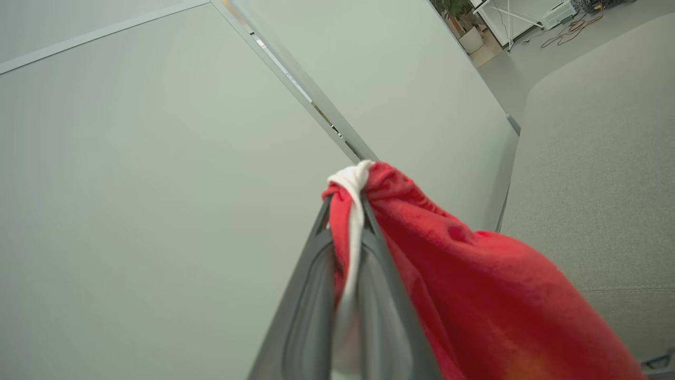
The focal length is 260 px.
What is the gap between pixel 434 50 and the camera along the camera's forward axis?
1159mm

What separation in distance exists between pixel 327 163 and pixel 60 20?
623mm

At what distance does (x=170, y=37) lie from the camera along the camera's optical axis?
573 millimetres

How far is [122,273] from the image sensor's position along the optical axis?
39.1cm

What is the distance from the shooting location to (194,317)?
1.409 ft

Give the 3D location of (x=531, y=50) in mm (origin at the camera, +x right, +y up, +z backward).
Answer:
(2092, 1410, -2673)

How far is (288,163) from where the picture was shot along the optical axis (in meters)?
0.62

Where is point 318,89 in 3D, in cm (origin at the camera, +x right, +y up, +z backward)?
(-5.5, 26.7, -74.4)

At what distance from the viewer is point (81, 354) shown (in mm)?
337

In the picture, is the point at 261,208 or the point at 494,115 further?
the point at 494,115

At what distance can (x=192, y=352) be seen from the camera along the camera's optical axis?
1.361 ft

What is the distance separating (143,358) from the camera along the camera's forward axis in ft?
1.24

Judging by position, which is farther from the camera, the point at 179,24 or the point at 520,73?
the point at 520,73

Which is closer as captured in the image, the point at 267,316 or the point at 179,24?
the point at 267,316

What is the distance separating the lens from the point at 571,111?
74.1 cm

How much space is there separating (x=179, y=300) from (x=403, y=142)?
2.408ft

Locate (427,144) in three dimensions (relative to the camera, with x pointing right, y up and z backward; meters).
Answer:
(0.325, 0.132, -0.929)

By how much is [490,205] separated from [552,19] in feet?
9.99

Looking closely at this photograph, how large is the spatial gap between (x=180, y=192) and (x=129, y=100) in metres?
0.21

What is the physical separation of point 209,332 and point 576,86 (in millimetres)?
1239

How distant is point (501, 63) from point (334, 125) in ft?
10.89

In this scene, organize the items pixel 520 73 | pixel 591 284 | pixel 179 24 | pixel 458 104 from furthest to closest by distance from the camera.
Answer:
1. pixel 520 73
2. pixel 458 104
3. pixel 179 24
4. pixel 591 284

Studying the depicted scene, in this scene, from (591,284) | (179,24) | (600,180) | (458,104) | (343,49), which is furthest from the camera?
(458,104)
